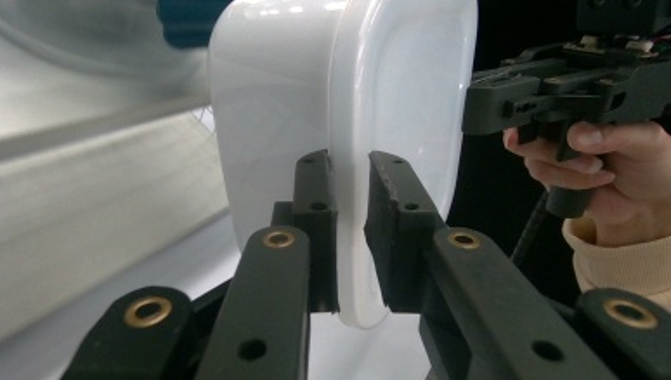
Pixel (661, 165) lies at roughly 24 centimeters from the camera.
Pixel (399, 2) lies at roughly 13 centimeters from the camera.
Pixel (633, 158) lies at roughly 23 centimeters from the camera.
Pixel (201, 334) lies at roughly 6 centimeters from the camera.
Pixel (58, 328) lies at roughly 28 centimeters from the camera.
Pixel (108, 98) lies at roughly 19 centimeters from the camera.
